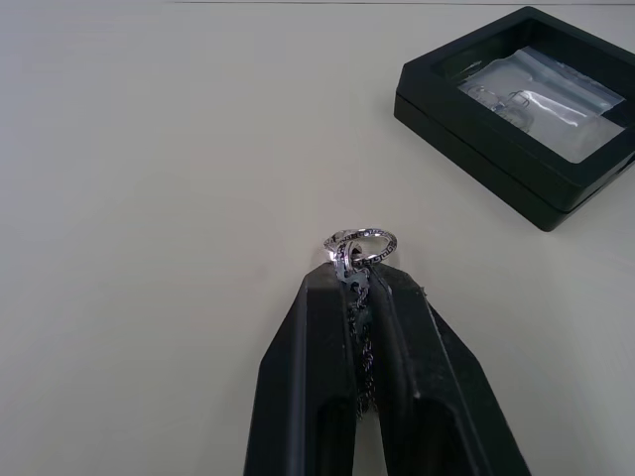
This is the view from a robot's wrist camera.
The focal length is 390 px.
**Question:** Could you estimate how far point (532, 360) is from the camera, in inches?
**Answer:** about 3.7 inches

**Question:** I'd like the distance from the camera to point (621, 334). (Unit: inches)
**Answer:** about 3.8 inches

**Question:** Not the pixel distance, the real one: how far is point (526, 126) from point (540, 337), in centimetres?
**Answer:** about 6.9 centimetres

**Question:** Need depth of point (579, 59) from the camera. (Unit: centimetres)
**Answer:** about 14.0 centimetres

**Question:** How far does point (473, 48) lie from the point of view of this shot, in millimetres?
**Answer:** about 141 millimetres

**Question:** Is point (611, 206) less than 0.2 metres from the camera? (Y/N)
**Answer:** Y

